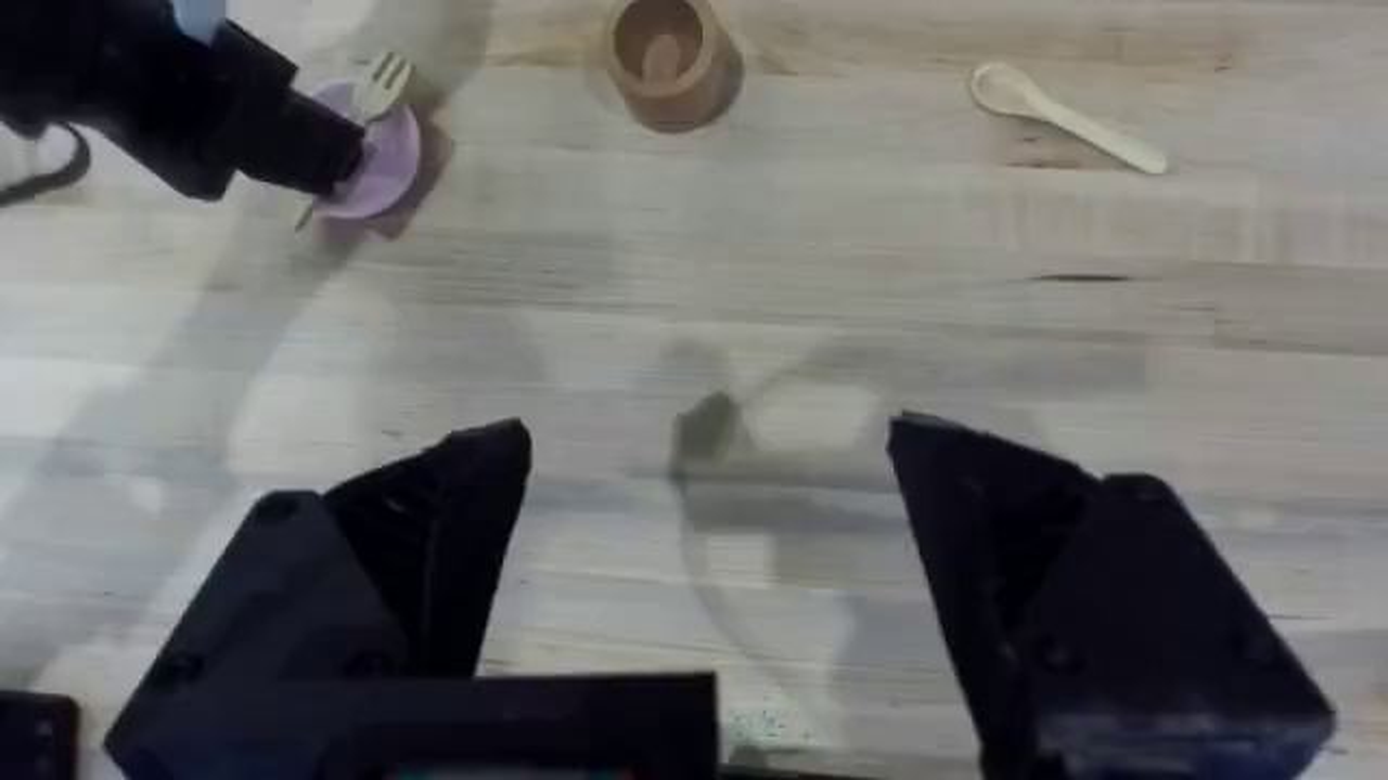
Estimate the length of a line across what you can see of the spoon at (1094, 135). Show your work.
Real size ≈ 11.3 cm
Endpoints: (971, 74), (1165, 171)
Size in the image = sqrt((1165 - 971)^2 + (171 - 74)^2) = 217 px
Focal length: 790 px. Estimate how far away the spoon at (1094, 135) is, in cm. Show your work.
Depth = focal length * real size / size in the image = 790 * 11.3 / 217 = 41.1 cm
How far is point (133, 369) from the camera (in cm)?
46.2
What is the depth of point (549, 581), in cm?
44.2
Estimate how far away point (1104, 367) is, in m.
0.421
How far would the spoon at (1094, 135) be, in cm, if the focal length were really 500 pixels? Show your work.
Depth = focal length * real size / size in the image = 500 * 11.3 / 217 = 26.0 cm
